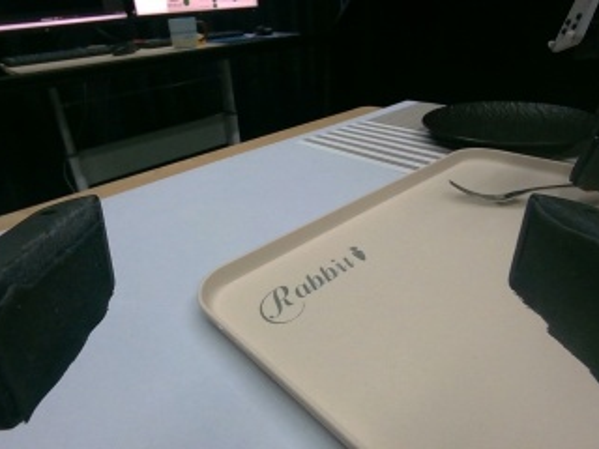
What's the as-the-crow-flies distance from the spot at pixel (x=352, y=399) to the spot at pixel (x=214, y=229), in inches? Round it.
Around 9 in.
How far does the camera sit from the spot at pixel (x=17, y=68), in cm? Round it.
Around 120 cm.
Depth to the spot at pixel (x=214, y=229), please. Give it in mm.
Around 372 mm.
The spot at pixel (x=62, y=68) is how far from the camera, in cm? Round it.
Around 112 cm.
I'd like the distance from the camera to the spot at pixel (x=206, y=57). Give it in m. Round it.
Around 1.31 m.
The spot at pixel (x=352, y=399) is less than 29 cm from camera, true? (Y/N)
Y.
